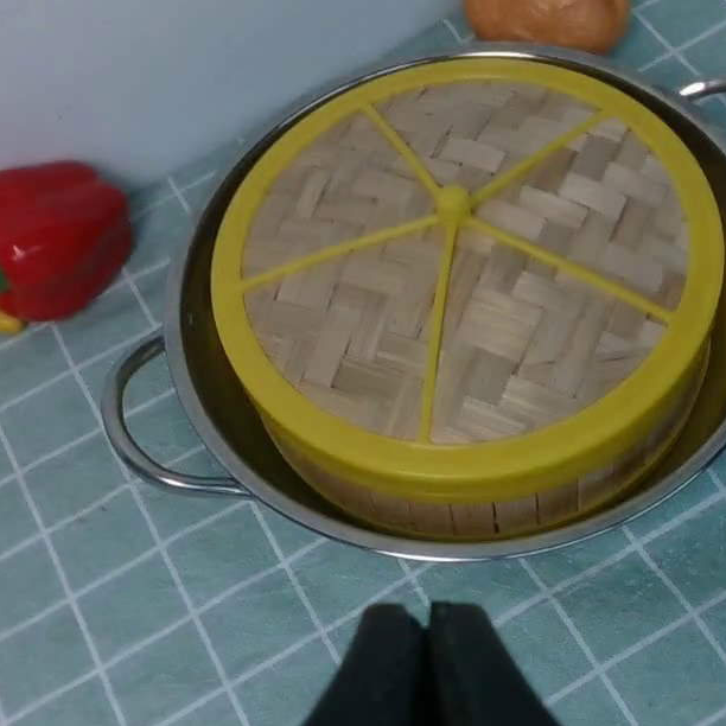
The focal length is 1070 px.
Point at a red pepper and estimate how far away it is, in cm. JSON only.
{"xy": [34, 221], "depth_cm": 53.0}
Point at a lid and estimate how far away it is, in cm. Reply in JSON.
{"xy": [467, 256], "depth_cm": 43.2}
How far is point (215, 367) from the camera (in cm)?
48.1
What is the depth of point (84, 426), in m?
0.546
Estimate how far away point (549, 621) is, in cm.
46.5
